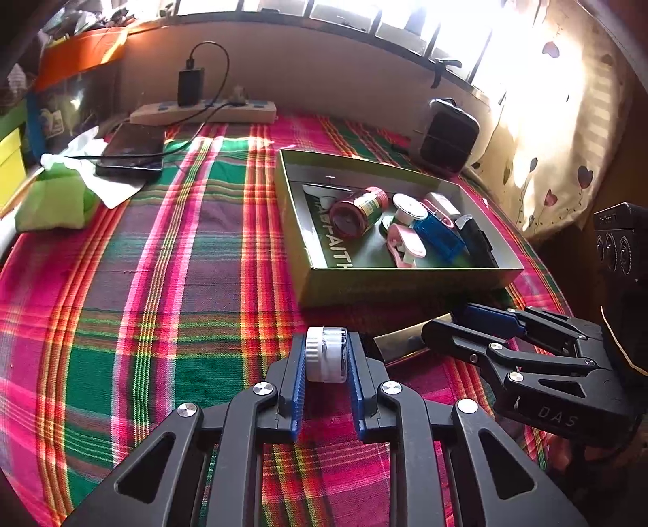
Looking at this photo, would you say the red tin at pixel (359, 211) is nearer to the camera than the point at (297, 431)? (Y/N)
N
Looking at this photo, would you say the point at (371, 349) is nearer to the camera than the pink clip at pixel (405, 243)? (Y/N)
Y
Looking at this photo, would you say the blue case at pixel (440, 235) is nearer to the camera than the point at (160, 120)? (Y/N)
Y
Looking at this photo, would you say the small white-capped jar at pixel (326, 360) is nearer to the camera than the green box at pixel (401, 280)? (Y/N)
Y
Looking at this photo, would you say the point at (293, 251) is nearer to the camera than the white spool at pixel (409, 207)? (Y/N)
Y
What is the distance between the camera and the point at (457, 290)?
189 millimeters
